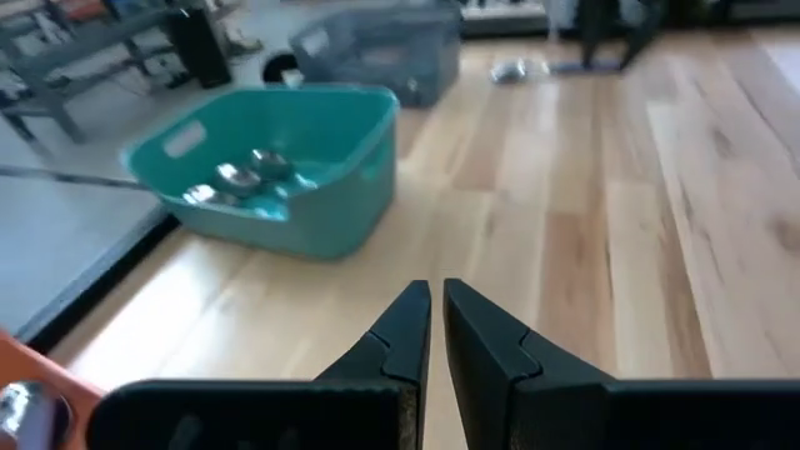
**Question:** Does the teal bin near x=323, y=124 measure wider than 5 in across?
**Answer:** yes

